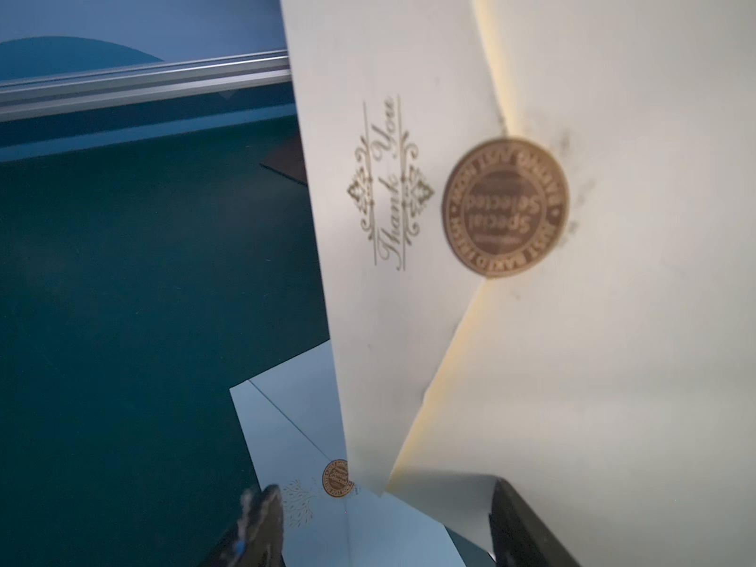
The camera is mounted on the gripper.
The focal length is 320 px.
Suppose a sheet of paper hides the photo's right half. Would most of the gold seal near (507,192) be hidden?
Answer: yes
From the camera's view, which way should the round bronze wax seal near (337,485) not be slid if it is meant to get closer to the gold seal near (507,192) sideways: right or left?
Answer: left
